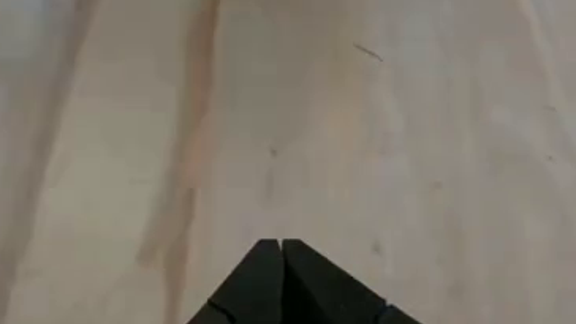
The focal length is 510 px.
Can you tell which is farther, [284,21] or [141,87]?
[284,21]

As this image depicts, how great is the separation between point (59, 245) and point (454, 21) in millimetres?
161

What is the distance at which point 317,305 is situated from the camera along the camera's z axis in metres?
0.076

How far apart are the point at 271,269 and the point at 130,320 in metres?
0.066

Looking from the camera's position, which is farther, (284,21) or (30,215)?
(284,21)

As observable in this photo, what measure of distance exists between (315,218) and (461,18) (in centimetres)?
10.3

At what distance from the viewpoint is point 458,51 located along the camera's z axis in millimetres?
194

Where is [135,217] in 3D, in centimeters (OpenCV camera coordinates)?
(-4.6, 1.7, 14.9)

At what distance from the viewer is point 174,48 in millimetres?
183

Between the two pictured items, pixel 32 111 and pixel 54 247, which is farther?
pixel 32 111

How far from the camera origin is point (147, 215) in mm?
150

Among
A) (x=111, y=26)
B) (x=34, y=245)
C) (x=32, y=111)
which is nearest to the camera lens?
(x=34, y=245)

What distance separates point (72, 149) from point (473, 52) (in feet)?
0.477

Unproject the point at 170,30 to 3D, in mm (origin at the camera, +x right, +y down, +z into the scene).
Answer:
(-44, -49, 187)

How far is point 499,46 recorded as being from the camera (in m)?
0.197

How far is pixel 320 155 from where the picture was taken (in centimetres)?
16.7

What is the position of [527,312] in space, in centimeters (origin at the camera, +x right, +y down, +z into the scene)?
(6.5, 4.2, 14.8)

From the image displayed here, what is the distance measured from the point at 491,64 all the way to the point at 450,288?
8.7 cm

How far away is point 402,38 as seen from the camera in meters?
0.195

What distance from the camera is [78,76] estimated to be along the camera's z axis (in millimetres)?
173

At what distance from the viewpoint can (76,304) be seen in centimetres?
13.5

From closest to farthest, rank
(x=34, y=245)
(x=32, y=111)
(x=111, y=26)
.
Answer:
(x=34, y=245) → (x=32, y=111) → (x=111, y=26)

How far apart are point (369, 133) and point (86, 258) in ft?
0.319
